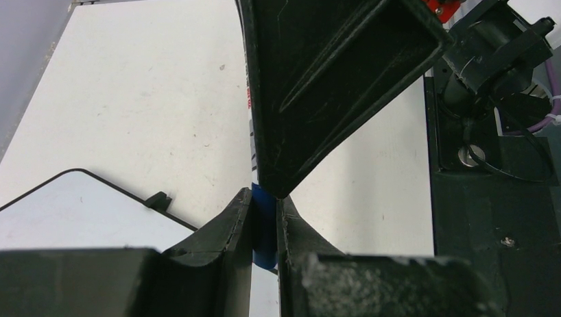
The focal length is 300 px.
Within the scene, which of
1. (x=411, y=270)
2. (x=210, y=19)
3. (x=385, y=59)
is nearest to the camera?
(x=411, y=270)

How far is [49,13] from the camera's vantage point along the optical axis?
0.628 meters

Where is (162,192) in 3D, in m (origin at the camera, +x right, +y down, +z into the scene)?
(-0.165, 0.047, 0.412)

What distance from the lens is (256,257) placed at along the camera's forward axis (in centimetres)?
13.6

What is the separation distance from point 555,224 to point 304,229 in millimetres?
388

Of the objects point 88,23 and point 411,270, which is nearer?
point 411,270

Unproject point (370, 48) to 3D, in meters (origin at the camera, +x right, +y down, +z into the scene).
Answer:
(0.027, -0.034, 0.091)

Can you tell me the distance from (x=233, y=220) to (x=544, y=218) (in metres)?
0.398

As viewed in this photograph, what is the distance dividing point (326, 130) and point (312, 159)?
1.2 centimetres

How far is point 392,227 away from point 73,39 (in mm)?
704

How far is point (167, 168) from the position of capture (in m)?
0.450

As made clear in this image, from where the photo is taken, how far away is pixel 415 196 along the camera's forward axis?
1.223 feet

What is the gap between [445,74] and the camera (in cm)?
42.2

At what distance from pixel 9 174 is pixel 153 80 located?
294 mm

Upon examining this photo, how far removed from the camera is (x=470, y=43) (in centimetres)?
29.3

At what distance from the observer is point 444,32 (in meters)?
0.086

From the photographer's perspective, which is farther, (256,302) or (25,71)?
(25,71)

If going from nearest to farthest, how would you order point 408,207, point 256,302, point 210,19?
1. point 256,302
2. point 408,207
3. point 210,19

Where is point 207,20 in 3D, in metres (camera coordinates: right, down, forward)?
(-0.138, -0.259, 0.558)

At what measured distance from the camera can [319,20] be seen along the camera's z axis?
88 millimetres

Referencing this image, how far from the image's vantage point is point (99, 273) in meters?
0.032

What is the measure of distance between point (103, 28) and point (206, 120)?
1.155 feet
